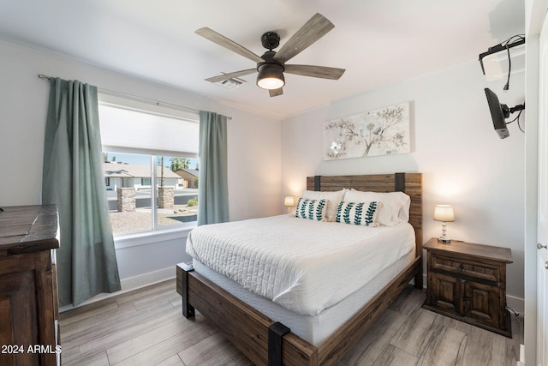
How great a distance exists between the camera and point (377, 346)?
179 cm

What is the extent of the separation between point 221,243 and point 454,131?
9.34 feet

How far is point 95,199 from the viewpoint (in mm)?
2488

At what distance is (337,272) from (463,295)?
1.58 meters

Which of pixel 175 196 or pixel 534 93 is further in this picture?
pixel 175 196

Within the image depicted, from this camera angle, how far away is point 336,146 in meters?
3.64

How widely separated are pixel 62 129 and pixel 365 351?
3.45m

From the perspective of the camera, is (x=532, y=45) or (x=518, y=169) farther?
(x=518, y=169)

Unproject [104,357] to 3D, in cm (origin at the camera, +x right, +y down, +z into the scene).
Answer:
(-130, 133, 171)

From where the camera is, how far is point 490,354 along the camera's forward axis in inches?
66.8

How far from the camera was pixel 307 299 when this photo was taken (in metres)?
1.27

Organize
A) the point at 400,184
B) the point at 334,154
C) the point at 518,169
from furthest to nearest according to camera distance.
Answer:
the point at 334,154
the point at 400,184
the point at 518,169

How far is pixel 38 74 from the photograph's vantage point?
7.32ft

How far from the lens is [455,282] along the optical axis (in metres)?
2.15

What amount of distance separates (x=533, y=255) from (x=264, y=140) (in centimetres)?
365

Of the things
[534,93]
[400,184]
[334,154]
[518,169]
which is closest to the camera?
[534,93]

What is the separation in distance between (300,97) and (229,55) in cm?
148

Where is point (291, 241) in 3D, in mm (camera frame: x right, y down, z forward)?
(147, 486, 1873)

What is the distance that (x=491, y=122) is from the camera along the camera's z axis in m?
2.36

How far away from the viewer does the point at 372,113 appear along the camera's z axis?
321 cm

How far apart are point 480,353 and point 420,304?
696mm

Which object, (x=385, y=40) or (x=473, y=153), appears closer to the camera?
(x=385, y=40)

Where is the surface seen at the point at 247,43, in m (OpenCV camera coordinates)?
(-0.26, -1.33, 2.14)
